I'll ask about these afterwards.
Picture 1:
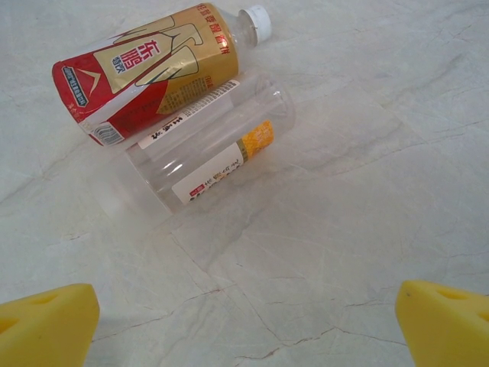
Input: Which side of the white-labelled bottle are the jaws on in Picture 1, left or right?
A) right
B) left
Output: A
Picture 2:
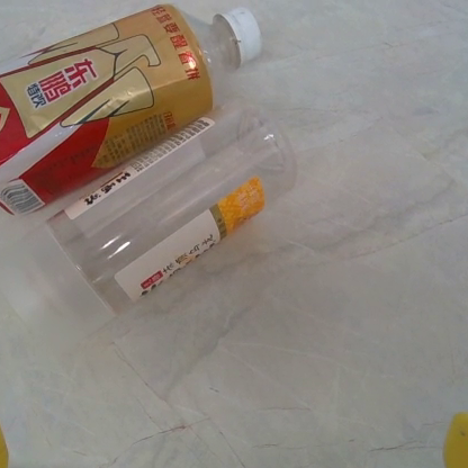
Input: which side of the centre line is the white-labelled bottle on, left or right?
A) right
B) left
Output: B
